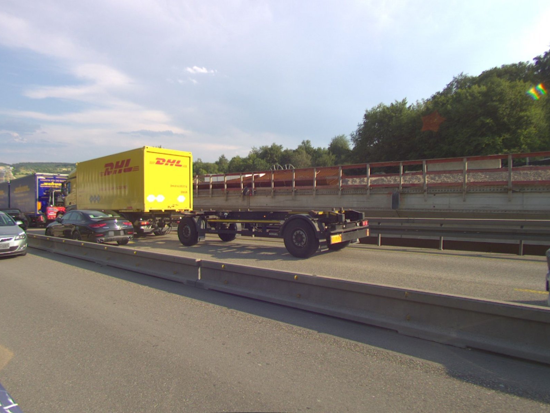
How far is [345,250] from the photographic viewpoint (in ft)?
36.1

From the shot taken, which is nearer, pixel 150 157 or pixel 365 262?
pixel 365 262

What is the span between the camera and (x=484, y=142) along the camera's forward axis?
174 feet

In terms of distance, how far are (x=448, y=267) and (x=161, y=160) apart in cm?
1186

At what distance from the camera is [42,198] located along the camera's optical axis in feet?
81.2

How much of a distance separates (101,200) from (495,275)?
16.4 meters

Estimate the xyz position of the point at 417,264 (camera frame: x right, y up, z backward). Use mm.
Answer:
(3383, -1341, -8386)

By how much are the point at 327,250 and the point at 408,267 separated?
3260mm

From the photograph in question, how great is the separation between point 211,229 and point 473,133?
54702mm

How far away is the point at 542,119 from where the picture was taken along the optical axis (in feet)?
181

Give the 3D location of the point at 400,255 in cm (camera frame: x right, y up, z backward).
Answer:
(349, -133, -980)

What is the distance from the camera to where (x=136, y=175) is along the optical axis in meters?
14.6

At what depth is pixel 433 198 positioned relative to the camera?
657 inches

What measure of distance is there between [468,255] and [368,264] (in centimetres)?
340

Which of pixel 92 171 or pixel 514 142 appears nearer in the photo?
pixel 92 171

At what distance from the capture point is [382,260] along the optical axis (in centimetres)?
896

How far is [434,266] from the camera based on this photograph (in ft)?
26.3

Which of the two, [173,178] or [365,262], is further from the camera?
[173,178]

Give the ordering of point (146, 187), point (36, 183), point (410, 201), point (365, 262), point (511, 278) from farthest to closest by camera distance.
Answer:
point (36, 183) > point (410, 201) > point (146, 187) > point (365, 262) > point (511, 278)

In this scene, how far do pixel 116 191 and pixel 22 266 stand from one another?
7566 mm

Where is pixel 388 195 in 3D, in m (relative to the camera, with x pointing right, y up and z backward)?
(5.80, 0.54, -17.93)

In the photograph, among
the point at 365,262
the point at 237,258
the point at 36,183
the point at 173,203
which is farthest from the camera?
the point at 36,183

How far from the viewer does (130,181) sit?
14.9 metres
